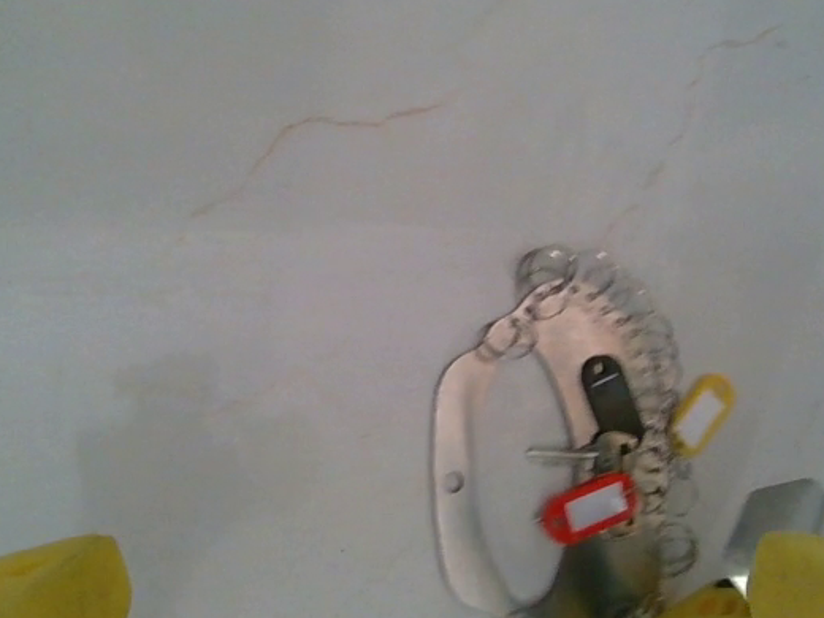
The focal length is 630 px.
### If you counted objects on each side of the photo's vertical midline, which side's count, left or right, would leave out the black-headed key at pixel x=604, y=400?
left

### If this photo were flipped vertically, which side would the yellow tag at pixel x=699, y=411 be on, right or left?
right

